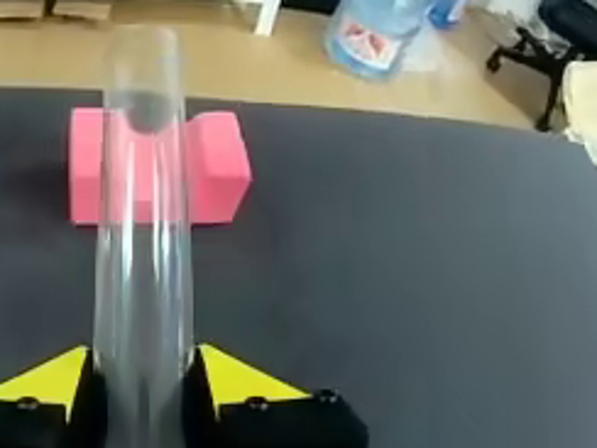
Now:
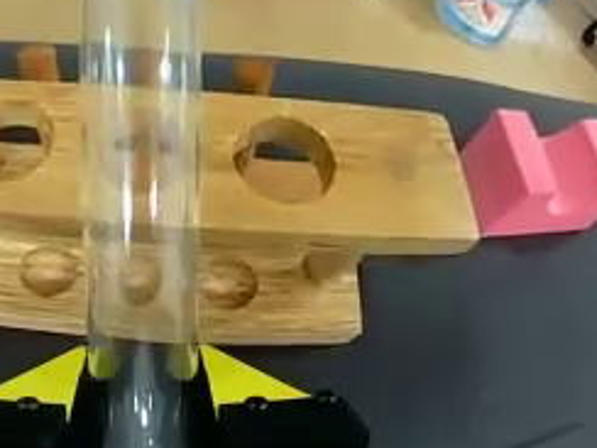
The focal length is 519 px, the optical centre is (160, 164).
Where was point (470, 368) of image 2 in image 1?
[36, 335]
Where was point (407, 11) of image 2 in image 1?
[295, 48]
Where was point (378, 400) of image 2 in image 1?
out of view
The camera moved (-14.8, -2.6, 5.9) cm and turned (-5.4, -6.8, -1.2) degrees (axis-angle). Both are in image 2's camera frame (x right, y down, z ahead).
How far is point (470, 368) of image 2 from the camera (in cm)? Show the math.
Same point in image 1: (36, 335)
Lens distortion: too large to triangulate
Depth ≈ 16.1 cm
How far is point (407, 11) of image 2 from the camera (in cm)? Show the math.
Same point in image 1: (295, 48)
Lens distortion: too large to triangulate
Depth ≈ 144.1 cm
